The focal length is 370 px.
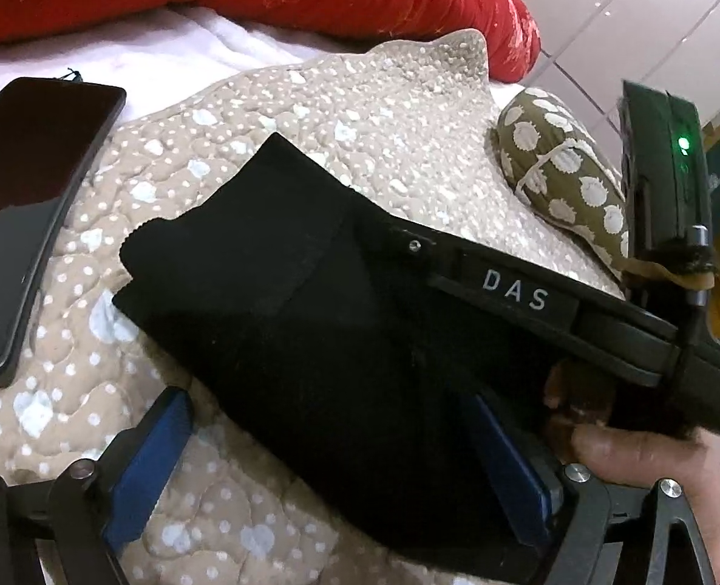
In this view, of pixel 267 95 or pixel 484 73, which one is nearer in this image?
pixel 267 95

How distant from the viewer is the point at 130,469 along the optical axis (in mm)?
63

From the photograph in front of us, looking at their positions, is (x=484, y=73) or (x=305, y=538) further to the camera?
(x=484, y=73)

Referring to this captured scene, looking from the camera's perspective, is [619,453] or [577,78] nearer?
[619,453]

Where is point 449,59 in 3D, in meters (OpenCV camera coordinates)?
(0.135, -0.334, 0.454)

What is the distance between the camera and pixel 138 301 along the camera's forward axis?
0.323 ft

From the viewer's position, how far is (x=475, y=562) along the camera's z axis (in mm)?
110

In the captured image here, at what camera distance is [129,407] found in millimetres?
87

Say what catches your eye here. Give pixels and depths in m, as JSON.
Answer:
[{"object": "olive spotted pillow", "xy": [566, 193], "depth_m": 0.349}, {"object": "beige spotted quilt", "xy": [305, 114], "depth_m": 0.217}]

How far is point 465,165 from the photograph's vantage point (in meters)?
0.339

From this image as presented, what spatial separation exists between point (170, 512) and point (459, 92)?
0.562 metres

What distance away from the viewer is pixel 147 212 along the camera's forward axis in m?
0.124

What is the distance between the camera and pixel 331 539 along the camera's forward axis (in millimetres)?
102

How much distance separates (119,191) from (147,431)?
97mm

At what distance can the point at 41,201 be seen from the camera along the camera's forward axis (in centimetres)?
9.1

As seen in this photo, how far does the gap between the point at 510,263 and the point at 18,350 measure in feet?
0.464

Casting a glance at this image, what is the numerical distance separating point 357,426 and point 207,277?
6.6 cm

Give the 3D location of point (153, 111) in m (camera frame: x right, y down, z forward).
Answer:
(-0.104, -0.095, 0.156)
